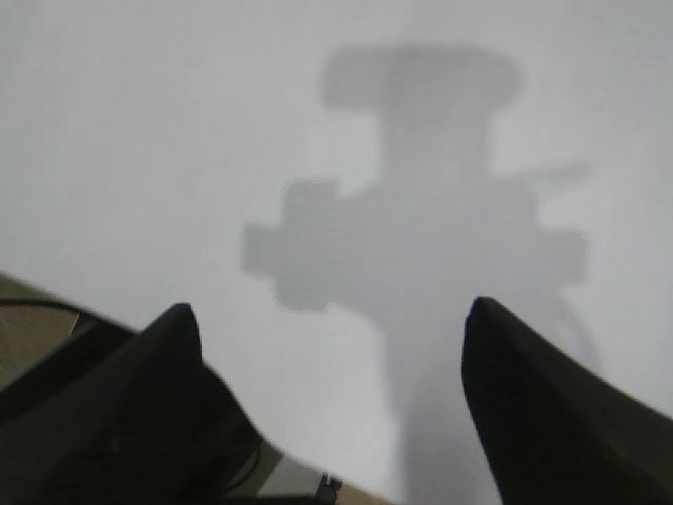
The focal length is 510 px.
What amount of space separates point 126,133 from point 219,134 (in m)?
0.04

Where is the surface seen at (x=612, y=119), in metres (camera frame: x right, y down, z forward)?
(0.105, -0.044, 0.200)

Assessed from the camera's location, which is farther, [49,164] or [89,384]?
[49,164]

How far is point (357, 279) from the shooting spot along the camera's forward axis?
0.684 feet

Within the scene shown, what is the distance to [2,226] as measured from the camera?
0.736ft

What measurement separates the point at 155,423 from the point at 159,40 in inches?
6.97

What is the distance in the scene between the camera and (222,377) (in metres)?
0.21

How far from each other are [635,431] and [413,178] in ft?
0.48

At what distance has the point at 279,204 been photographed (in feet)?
0.69

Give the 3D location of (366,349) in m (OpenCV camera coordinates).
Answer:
(0.011, 0.047, 0.208)

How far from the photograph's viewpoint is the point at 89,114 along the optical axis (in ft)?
0.72

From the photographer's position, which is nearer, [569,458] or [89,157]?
[569,458]

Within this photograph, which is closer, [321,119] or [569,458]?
[569,458]

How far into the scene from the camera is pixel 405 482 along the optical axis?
8.10 inches

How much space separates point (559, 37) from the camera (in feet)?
0.66

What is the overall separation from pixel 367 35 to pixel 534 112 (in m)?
0.07

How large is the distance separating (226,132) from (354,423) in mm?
130

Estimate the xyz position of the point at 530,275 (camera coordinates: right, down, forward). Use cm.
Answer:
(7.5, 1.6, 20.2)

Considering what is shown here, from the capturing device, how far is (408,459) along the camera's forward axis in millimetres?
206

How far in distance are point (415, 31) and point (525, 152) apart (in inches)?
2.56

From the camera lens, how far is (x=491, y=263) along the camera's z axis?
0.20 meters
